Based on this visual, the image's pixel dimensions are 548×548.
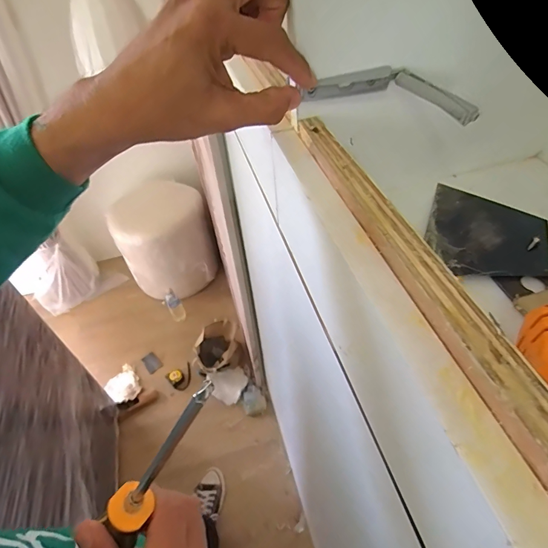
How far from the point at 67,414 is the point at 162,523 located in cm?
103.6

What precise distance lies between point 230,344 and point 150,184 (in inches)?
32.89

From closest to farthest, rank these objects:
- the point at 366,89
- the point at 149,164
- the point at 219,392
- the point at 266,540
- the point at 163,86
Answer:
the point at 163,86, the point at 366,89, the point at 266,540, the point at 219,392, the point at 149,164

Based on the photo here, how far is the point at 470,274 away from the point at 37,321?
1.113 metres

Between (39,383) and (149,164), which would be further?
(149,164)

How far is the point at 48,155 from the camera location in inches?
10.45

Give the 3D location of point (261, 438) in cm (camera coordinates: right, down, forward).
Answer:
(-4.7, 63.0, 142.4)

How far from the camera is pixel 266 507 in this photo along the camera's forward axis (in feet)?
4.103

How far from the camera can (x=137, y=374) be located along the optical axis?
1.600 m

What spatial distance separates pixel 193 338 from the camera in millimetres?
1780

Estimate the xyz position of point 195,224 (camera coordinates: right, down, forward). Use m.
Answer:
(-0.357, -0.225, 1.697)

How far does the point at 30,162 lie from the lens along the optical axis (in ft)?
0.887

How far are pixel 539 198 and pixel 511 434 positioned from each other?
311 millimetres

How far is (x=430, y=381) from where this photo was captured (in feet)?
0.531

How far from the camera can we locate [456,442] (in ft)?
0.473

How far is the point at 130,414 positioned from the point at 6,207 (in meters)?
1.403

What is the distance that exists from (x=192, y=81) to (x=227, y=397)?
1.404 metres

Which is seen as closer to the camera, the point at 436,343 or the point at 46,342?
the point at 436,343

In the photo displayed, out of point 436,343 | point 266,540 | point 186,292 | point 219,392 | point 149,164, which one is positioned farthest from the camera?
point 186,292

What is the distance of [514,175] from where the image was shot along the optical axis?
0.397 m

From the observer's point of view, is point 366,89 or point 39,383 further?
point 39,383

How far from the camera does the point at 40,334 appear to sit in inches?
40.59

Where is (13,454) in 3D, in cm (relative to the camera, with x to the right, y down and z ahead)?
(-55.0, 38.1, 78.6)
